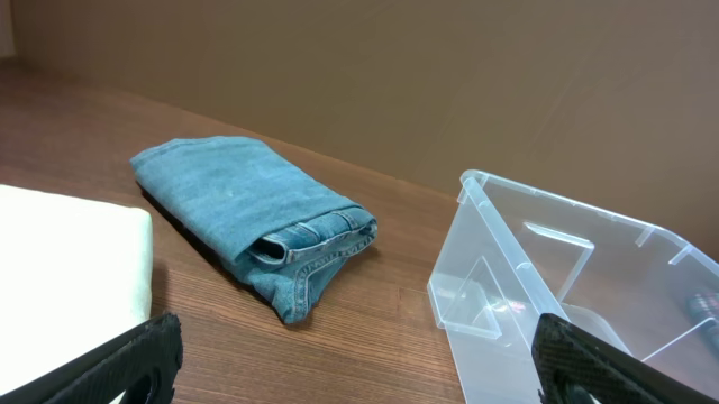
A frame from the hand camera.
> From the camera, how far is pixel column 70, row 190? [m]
The depth is 0.354 meters.
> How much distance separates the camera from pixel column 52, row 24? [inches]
Its depth is about 20.9 inches.
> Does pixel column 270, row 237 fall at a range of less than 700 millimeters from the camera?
Yes
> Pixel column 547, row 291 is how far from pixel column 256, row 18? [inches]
They're about 20.0 inches apart.
